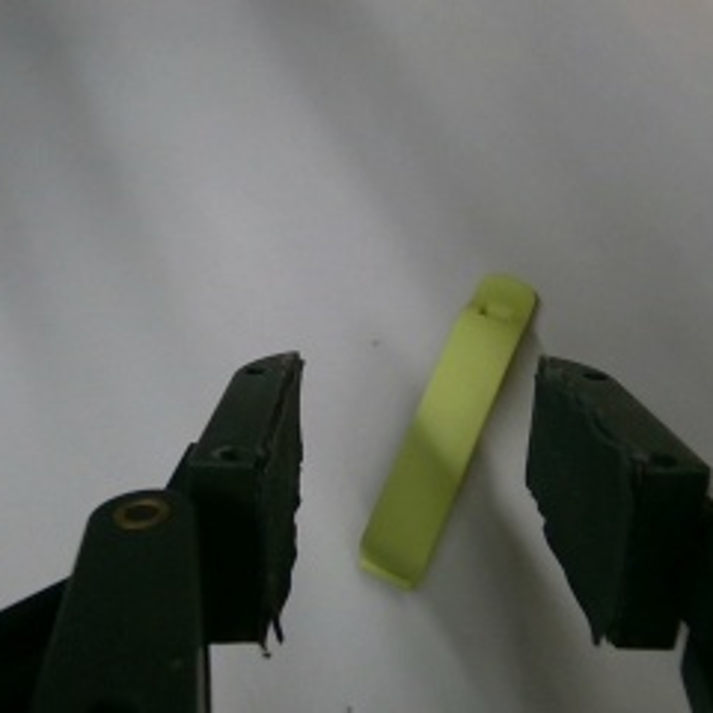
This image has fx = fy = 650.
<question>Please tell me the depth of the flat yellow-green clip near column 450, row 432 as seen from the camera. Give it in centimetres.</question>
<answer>12.4 centimetres.</answer>
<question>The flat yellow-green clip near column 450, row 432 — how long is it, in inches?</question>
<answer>2.7 inches.</answer>
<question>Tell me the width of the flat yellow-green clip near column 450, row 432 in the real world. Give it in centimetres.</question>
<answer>1.2 centimetres.</answer>
